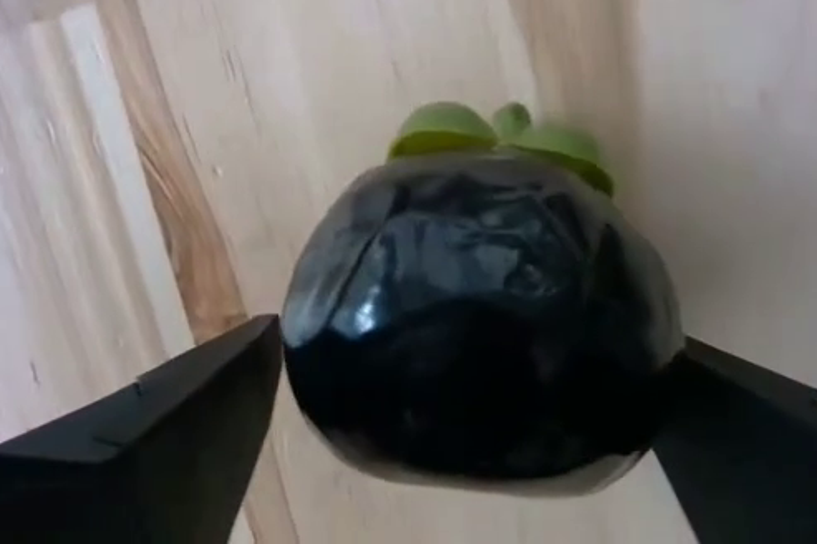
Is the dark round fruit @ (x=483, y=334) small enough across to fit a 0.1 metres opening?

Yes

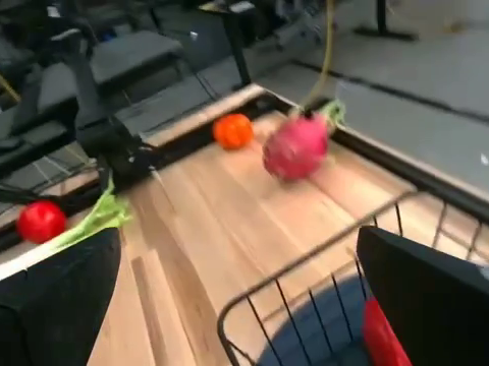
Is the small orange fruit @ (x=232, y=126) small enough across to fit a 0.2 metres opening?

Yes

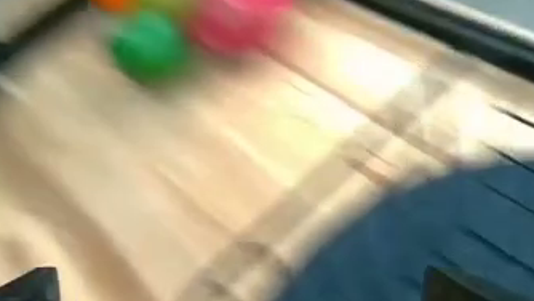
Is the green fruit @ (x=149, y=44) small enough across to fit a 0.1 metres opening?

Yes

